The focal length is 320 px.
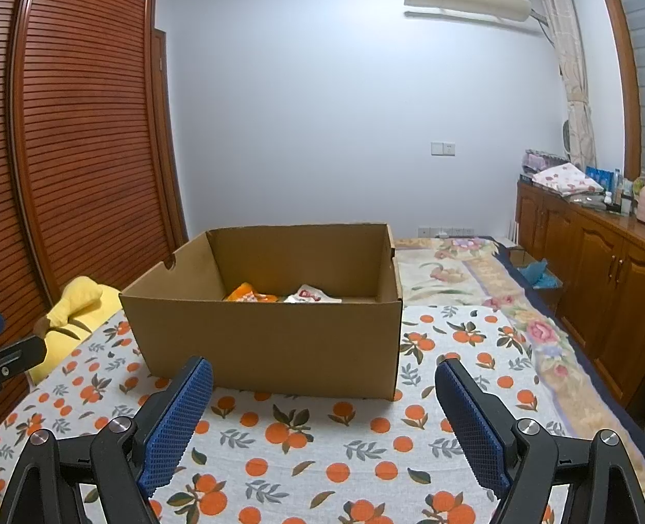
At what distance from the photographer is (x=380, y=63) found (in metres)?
1.78

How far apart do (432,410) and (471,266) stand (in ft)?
3.54

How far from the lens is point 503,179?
195.8 centimetres

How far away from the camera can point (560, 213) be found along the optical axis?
141.4cm

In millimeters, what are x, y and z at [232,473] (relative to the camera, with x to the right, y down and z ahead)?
(-81, 189, 231)

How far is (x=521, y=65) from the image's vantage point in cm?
159.8

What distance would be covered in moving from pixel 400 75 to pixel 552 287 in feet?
5.29

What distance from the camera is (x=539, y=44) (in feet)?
4.89

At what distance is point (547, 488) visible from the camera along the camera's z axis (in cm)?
4.1

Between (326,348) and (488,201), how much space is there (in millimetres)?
2186

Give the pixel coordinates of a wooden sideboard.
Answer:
(610, 282)

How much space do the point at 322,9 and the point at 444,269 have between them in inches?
73.78

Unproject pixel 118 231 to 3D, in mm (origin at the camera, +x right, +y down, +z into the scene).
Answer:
(-760, -121, 1003)

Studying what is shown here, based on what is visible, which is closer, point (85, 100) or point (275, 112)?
point (85, 100)

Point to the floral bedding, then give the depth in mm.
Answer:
(461, 272), 1187 mm

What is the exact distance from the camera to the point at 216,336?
300mm

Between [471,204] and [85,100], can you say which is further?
[471,204]

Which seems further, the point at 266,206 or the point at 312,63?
the point at 266,206

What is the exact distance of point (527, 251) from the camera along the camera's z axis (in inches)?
73.39
